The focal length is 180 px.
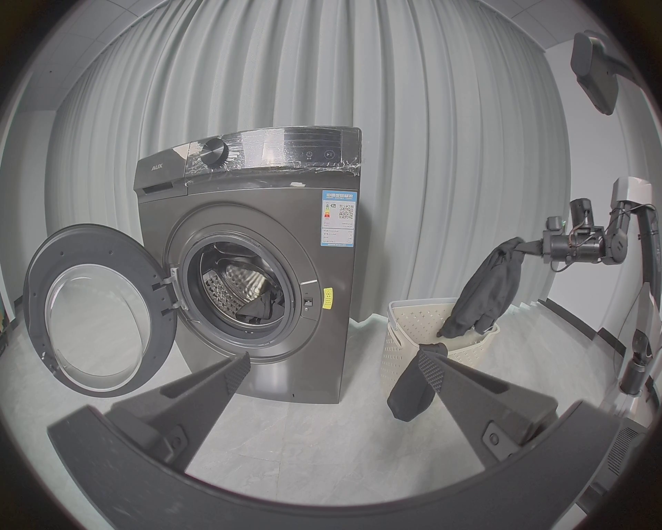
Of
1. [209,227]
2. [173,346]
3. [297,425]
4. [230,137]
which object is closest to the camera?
[230,137]

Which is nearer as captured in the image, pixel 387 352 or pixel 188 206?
pixel 188 206

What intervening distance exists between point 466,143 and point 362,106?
62.6 cm

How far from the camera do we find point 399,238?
3.061ft

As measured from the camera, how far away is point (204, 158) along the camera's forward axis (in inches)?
11.06

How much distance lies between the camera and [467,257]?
949 mm

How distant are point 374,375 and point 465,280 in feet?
2.84

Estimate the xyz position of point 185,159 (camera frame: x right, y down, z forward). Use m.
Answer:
(-0.322, -0.233, 0.291)

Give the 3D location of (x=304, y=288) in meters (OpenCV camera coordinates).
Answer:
(-0.060, 0.054, 0.402)

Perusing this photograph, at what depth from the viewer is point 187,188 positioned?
0.31 m

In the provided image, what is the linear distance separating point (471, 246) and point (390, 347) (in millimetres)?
906

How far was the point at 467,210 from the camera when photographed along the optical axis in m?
0.86

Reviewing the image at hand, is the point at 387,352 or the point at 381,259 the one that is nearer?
the point at 387,352

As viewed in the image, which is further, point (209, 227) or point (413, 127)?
point (413, 127)

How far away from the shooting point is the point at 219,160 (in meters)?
0.29

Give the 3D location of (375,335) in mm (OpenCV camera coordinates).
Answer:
(253, 405, 964)

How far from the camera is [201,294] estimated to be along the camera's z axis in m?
0.47

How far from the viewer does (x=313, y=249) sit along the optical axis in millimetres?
365

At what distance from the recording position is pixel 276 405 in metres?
0.55

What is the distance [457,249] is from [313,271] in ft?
3.23

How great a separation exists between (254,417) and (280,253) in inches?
23.83

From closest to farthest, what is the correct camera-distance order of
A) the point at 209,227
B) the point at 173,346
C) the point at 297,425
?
1. the point at 209,227
2. the point at 297,425
3. the point at 173,346

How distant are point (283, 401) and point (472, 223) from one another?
129.5 centimetres
